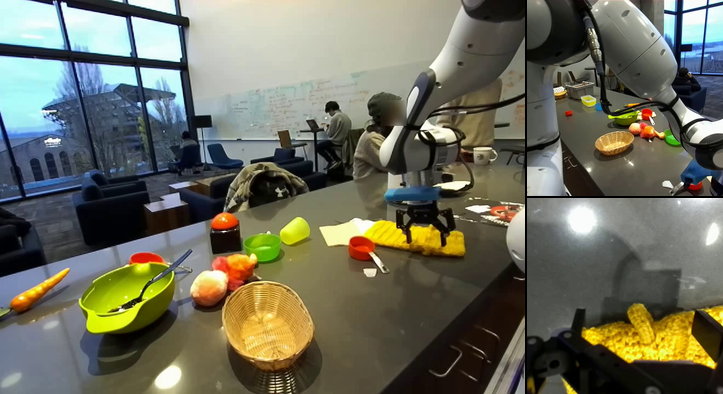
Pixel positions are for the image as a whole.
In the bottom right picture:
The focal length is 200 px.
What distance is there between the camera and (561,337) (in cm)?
10.9

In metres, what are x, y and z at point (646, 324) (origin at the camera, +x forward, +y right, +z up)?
(0.174, 0.018, -0.024)

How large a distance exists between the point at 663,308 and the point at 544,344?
0.125 metres

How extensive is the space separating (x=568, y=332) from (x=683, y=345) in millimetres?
111

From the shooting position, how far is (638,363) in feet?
0.322

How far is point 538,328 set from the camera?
0.705 feet

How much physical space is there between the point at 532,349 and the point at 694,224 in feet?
0.526

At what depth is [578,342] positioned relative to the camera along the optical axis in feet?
0.346

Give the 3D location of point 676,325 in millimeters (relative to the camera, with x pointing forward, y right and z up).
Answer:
(178, 44, -25)

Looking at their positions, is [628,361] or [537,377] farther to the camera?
[628,361]

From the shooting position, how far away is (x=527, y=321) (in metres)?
0.214

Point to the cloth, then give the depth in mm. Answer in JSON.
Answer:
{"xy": [642, 324], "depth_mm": 174}

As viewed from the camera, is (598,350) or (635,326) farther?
(635,326)

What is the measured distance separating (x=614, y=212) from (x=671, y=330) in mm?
116

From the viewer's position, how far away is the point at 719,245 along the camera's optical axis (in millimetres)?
182

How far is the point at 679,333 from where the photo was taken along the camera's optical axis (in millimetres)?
179

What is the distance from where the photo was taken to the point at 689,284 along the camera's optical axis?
7.57 inches
